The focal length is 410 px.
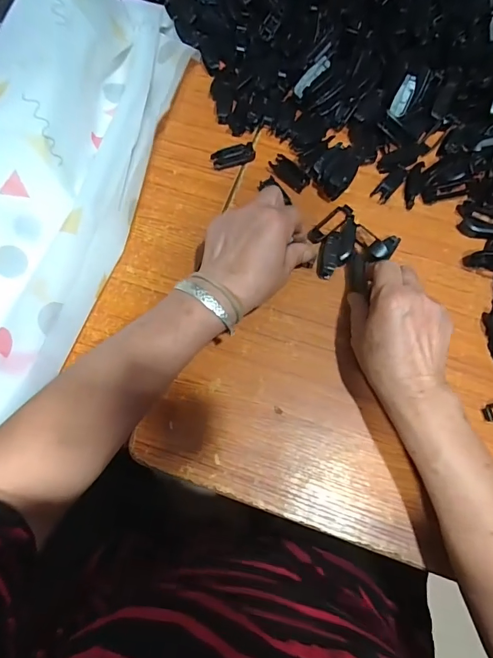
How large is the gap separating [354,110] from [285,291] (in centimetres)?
22.4

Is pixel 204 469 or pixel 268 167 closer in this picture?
pixel 204 469

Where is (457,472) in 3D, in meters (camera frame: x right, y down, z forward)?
(0.154, 0.105, 0.298)

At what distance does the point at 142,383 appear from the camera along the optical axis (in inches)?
12.06

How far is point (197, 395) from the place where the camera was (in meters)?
0.387

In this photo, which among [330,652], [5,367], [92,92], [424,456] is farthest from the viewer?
[92,92]

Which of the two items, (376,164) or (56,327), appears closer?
(56,327)

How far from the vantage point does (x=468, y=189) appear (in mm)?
451

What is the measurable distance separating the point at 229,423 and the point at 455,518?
0.635ft

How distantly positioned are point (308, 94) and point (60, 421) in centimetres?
40.4

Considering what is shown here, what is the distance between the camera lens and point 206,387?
0.390 m

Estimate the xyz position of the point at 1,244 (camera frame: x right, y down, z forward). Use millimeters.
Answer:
(-238, -82, 397)

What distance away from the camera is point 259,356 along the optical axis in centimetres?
40.1

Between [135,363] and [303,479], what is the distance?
0.185m

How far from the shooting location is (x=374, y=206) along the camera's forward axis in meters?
0.452

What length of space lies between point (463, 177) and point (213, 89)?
0.990 feet

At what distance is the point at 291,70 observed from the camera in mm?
448

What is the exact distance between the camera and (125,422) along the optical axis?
30.7cm

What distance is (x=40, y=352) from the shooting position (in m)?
0.360

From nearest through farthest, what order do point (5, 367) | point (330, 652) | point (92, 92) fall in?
point (330, 652) < point (5, 367) < point (92, 92)

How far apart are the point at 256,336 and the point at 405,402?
6.01 inches

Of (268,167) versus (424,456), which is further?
(268,167)

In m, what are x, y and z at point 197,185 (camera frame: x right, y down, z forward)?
(-0.055, -0.162, 0.460)
